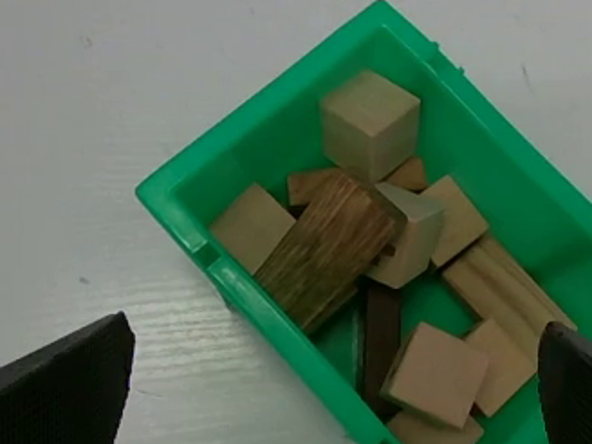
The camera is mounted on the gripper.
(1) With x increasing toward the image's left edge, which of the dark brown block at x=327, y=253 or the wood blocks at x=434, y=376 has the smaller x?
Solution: The wood blocks
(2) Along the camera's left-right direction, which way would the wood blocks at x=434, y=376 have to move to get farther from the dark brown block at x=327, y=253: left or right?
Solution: Right
